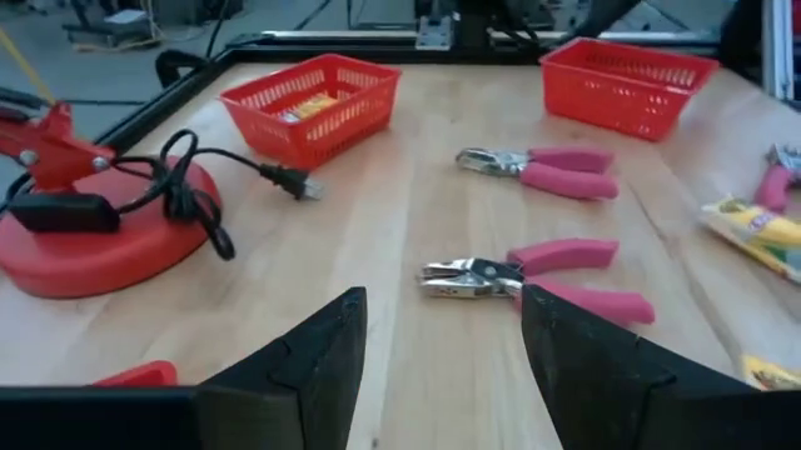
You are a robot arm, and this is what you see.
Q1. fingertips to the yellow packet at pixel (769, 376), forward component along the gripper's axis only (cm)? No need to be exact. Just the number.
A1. 7

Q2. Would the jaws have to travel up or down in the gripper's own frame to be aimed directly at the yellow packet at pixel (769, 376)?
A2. down

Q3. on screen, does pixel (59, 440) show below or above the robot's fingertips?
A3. below

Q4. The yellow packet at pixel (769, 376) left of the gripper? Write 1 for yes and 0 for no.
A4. 0

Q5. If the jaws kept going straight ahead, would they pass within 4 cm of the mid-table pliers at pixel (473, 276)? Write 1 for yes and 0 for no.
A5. 0

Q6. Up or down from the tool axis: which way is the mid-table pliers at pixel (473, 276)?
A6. down

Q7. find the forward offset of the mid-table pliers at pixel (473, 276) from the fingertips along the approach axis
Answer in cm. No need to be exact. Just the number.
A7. 14

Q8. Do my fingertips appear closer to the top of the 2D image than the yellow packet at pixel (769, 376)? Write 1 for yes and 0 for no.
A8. 1

